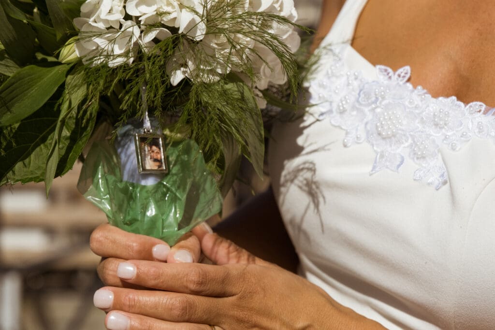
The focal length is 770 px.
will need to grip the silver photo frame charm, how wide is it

About 17 millimeters

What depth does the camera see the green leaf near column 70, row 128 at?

About 438 millimeters

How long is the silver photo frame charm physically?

About 24 millimeters

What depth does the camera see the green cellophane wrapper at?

About 463 millimeters

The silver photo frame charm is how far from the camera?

About 451 millimeters

